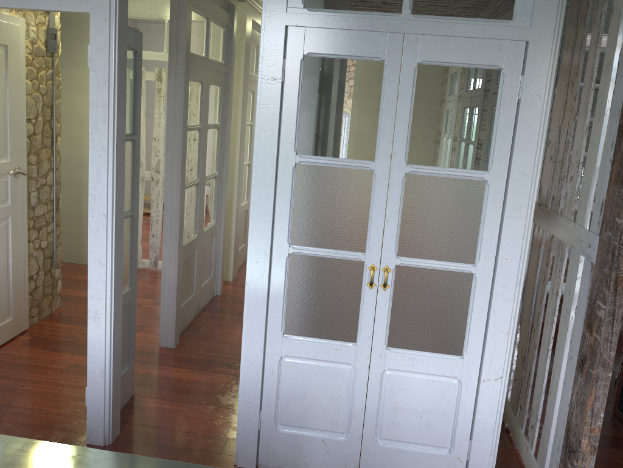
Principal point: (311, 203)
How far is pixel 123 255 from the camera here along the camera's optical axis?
278cm

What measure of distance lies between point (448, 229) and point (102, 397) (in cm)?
195

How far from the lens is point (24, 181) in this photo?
154 inches

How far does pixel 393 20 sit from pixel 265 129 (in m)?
0.73

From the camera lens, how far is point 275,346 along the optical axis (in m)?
2.64

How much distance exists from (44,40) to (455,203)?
10.9 ft

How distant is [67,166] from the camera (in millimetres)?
5631

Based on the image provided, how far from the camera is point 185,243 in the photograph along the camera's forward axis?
4.18m

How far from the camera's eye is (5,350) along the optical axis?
12.4 ft

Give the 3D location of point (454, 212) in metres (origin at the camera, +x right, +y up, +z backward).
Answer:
(0.65, -0.04, -2.45)

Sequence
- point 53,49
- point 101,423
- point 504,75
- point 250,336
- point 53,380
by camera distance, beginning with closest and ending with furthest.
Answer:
point 504,75 < point 250,336 < point 101,423 < point 53,380 < point 53,49

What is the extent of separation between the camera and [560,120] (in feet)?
9.55

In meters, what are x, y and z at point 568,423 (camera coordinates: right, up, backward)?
(1.15, -0.98, -2.40)

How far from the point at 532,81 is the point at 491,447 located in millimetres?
1712

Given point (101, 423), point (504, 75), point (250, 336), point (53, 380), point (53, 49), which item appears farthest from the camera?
point (53, 49)

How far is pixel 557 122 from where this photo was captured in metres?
2.96

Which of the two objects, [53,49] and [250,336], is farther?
[53,49]

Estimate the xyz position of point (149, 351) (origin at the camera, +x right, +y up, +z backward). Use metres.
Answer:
(-1.18, -1.08, -3.94)

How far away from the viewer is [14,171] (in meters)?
3.70

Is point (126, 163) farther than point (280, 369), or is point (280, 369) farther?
point (126, 163)

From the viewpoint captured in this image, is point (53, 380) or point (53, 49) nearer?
point (53, 380)

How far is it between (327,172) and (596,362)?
54.1 inches

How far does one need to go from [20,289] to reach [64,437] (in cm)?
150
